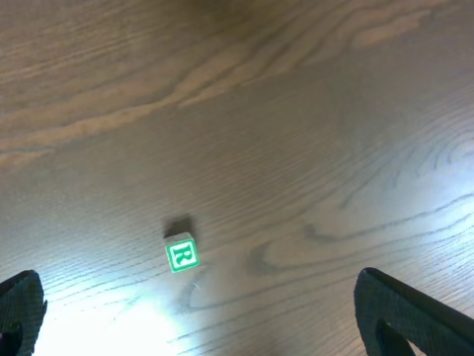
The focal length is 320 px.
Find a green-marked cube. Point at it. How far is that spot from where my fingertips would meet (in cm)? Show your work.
Where the fingertips would meet: pixel (192, 294), depth ≈ 9.5 cm
Green-marked cube: pixel (182, 253), depth ≈ 33.1 cm
Ahead = object depth - fingertip depth = 33.1 - 9.5 = 23.6 cm
Right of the fingertips ≈ -1.1 cm
Down from the fingertips ≈ 4.5 cm
Total distance = √(ahead² + right² + down²) = √(23.6² + (-1.1)² + 4.5²) = 24.1 cm
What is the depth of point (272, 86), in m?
0.370
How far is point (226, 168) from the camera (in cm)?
36.6
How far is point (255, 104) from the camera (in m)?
0.368
